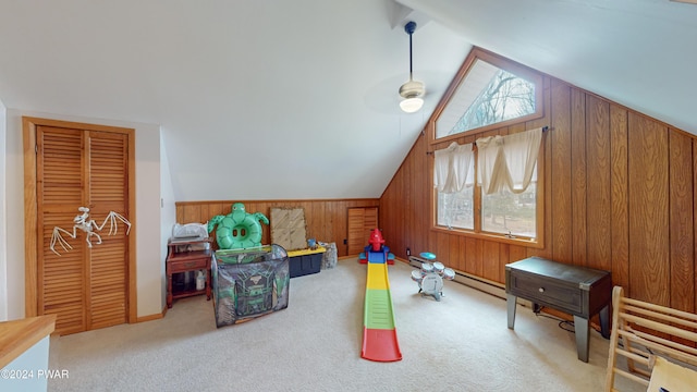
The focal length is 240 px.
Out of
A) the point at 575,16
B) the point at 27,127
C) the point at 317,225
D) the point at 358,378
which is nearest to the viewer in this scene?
the point at 575,16

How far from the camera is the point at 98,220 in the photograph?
2312 millimetres

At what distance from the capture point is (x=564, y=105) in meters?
2.37

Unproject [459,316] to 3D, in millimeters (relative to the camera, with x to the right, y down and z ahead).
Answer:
(1169, 1273, 2506)

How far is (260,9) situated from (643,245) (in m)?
3.69

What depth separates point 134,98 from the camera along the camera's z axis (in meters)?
2.22

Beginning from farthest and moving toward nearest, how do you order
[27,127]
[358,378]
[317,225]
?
[317,225] > [27,127] > [358,378]

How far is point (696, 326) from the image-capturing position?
1.35 metres

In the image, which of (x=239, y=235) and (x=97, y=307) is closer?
(x=97, y=307)

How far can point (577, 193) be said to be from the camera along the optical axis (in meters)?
2.31

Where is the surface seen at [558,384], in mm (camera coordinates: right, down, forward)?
(1418, 1278, 1603)

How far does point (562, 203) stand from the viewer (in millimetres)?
2422

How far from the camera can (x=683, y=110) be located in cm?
143

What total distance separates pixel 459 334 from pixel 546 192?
69.1 inches

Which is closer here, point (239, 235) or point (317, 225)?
point (239, 235)

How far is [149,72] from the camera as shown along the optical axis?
208 centimetres

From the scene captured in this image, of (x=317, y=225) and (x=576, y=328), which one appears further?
(x=317, y=225)

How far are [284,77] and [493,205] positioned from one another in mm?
2931

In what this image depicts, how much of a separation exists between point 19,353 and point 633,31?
95.9 inches

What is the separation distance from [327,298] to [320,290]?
0.29 meters

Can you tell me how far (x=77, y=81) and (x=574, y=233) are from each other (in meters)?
4.71

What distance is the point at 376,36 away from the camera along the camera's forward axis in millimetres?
2385

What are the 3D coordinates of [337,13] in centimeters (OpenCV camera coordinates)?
(-10, -162, 210)
